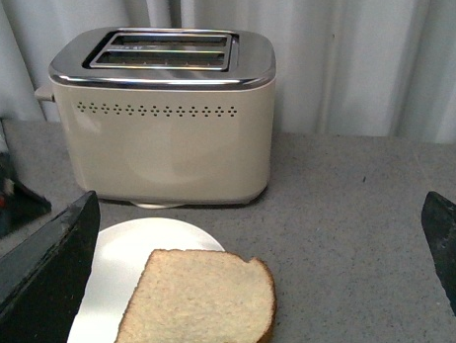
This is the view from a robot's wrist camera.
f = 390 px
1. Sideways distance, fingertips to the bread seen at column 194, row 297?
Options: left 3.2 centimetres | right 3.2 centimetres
left 3.2 centimetres
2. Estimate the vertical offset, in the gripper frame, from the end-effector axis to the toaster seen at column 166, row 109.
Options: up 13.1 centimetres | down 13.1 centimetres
down 13.1 centimetres
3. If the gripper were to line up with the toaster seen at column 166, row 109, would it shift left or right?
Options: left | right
left
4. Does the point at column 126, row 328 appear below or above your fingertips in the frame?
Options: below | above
below
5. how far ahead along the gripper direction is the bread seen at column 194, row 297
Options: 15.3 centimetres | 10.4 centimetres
15.3 centimetres
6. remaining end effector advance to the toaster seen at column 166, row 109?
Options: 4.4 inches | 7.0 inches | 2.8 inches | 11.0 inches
11.0 inches
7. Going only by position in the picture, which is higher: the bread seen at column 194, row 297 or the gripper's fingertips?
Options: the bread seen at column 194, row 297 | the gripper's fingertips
the gripper's fingertips
